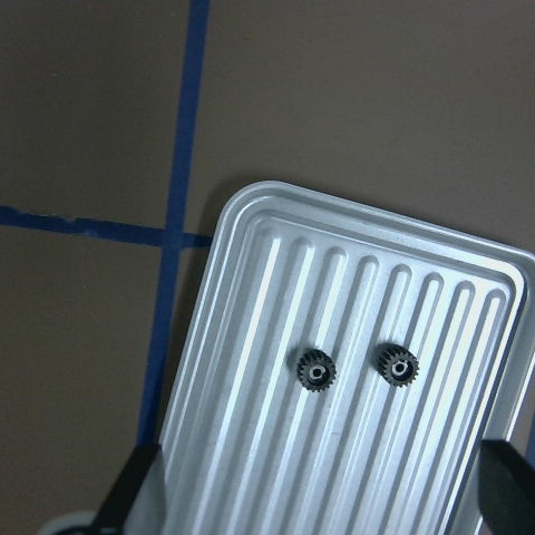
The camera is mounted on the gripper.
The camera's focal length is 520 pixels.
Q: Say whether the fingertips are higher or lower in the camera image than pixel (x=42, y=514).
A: higher
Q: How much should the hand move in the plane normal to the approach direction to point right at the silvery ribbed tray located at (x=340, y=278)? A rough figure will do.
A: right by 2 cm; up by 4 cm
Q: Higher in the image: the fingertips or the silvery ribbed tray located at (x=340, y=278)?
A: the silvery ribbed tray located at (x=340, y=278)
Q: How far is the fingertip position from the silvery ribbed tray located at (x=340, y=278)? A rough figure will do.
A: 15 cm
